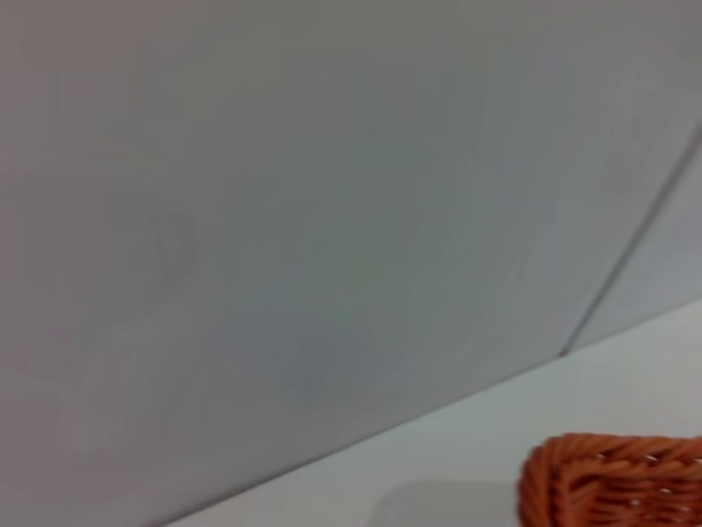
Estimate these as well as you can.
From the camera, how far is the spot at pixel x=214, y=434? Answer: 0.264 meters
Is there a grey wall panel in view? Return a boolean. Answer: True
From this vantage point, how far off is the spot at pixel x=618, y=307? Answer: 0.403 meters
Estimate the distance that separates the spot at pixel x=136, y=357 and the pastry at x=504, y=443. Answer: No pastry visible
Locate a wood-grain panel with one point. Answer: Can't see any wood-grain panel
